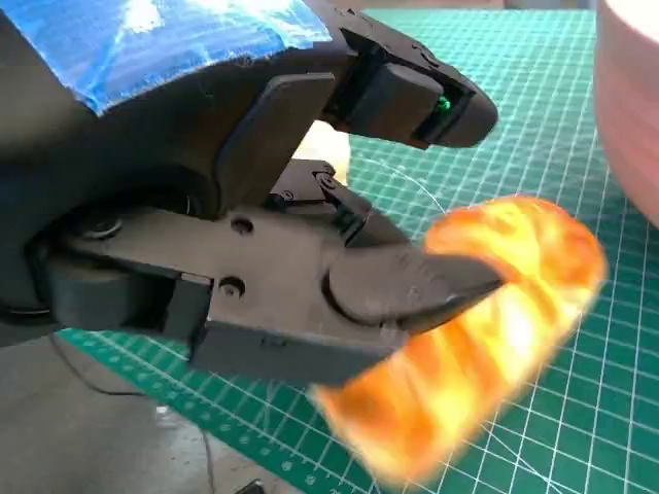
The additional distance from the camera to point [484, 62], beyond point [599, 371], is seven inches.
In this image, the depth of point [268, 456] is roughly six inches.
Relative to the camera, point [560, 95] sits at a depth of ten inches.
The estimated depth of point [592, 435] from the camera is five inches.
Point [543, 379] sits six inches from the camera.
